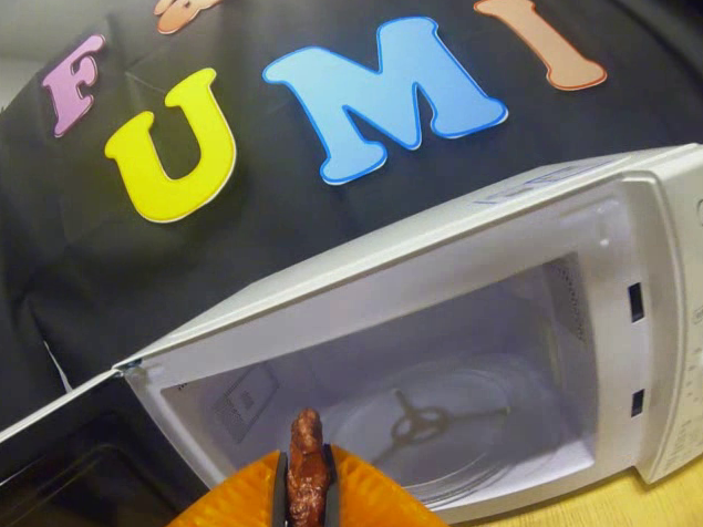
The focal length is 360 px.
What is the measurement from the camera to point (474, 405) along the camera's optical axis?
0.314m

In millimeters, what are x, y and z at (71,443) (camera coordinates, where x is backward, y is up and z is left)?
(-121, -102, 141)

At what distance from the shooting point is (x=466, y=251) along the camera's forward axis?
130mm

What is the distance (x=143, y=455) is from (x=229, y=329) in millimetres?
114

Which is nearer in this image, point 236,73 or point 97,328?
point 236,73

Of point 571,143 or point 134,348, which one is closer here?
point 571,143

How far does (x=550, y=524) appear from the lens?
15.4 cm

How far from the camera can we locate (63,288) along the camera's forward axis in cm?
66.7

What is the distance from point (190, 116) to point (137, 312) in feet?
1.536

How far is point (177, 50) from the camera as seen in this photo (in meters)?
0.602

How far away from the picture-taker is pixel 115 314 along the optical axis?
654mm

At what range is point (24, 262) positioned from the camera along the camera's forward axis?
0.676m

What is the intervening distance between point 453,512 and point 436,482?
1.62 inches

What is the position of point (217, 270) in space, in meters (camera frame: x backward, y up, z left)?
(-0.614, -0.011, 0.237)

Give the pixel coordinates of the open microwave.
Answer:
(472, 336)

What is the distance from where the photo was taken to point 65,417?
126 mm

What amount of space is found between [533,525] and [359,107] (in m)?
0.633

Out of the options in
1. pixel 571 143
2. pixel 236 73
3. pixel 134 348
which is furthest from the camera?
pixel 134 348
